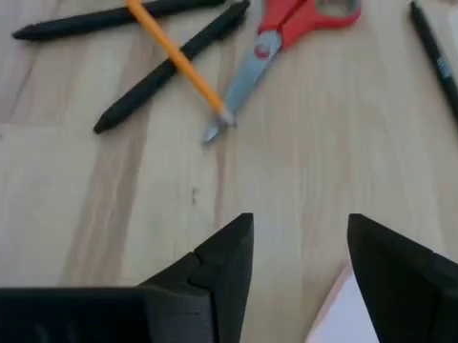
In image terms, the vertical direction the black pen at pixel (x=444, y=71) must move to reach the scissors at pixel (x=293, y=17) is up.
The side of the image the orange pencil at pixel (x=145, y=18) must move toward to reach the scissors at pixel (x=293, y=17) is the right.
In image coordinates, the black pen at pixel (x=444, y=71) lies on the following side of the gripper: right.
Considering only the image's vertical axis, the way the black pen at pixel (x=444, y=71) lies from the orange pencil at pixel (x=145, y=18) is down.
